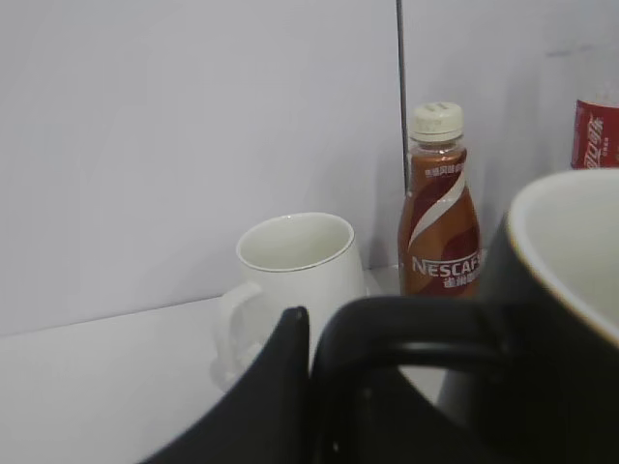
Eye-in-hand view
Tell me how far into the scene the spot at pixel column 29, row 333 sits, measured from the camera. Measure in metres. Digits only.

0.413

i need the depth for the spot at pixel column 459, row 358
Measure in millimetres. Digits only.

82

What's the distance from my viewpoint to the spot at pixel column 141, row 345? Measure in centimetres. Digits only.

37.8

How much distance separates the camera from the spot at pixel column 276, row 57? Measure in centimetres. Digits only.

36.2

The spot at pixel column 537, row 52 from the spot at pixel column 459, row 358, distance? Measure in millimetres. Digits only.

380

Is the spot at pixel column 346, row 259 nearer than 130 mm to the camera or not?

No.

